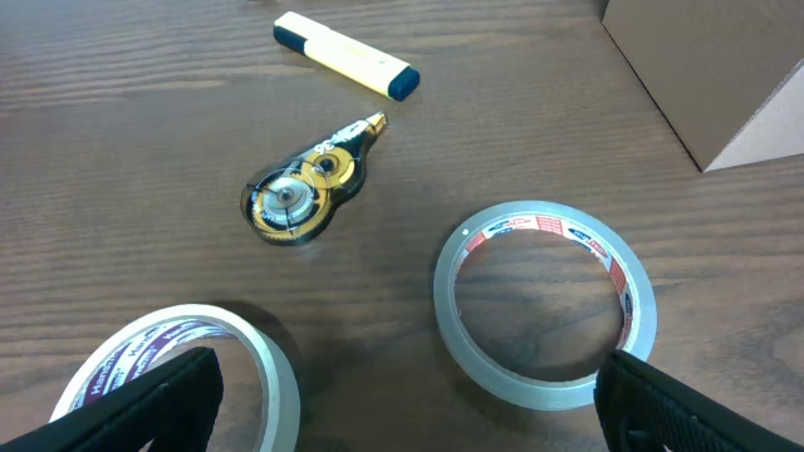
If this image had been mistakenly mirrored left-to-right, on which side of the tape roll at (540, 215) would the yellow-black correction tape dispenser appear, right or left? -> Right
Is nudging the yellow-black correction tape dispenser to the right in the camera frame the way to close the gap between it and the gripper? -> Yes
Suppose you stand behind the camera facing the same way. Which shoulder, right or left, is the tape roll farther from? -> Left
